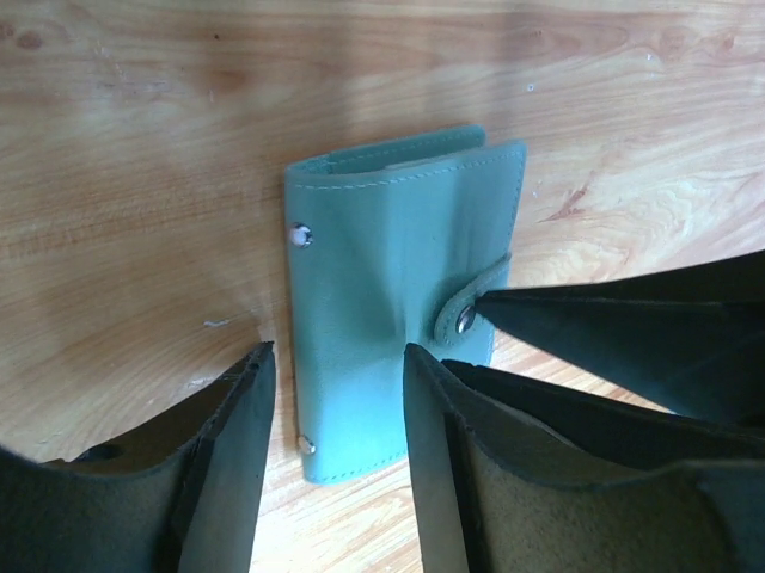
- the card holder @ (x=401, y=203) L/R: right
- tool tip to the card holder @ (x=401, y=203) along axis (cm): 2
